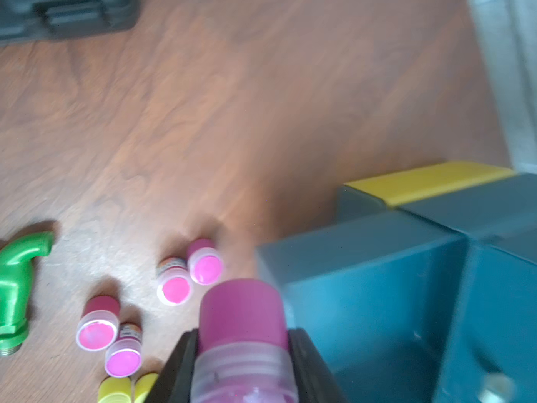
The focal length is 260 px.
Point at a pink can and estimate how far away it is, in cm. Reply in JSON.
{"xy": [244, 382], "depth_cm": 6.4}
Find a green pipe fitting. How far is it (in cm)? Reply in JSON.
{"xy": [0, 275], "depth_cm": 21.0}
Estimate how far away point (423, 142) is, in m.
0.36
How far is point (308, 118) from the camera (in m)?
0.29
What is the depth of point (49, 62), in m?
0.20
